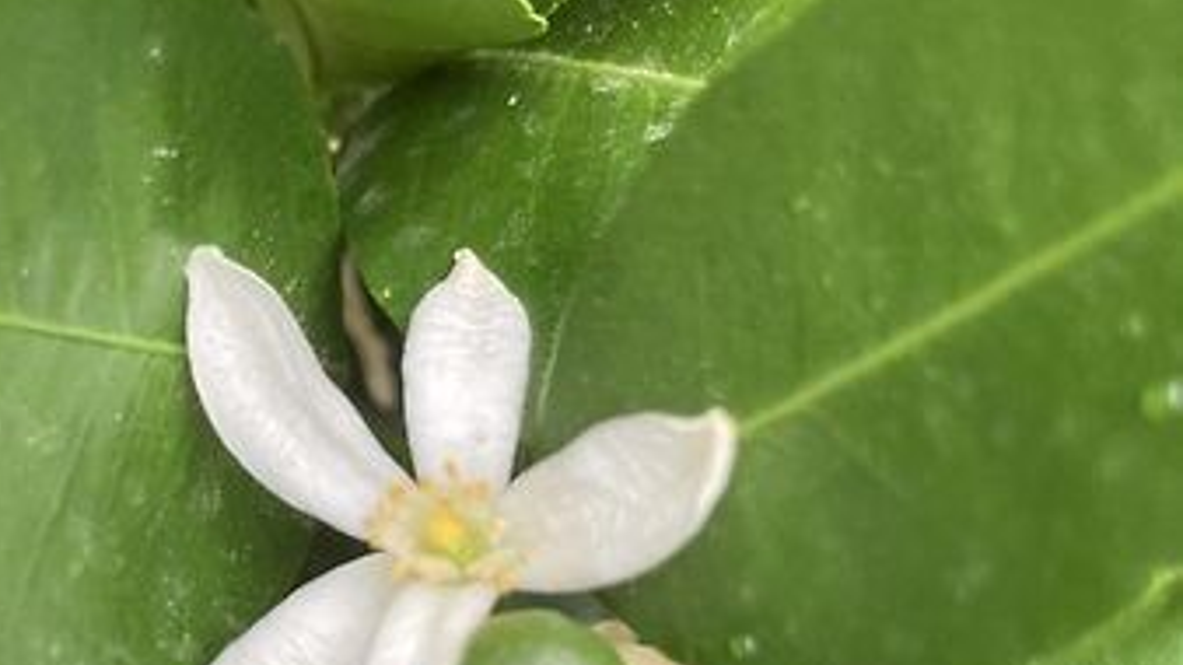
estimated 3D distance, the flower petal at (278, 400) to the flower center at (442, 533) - 1 centimeter
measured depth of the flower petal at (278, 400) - 20 centimeters
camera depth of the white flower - 20 centimeters
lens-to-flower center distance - 20 centimeters
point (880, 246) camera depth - 18 centimeters
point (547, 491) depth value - 20 centimeters
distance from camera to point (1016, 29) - 18 centimeters
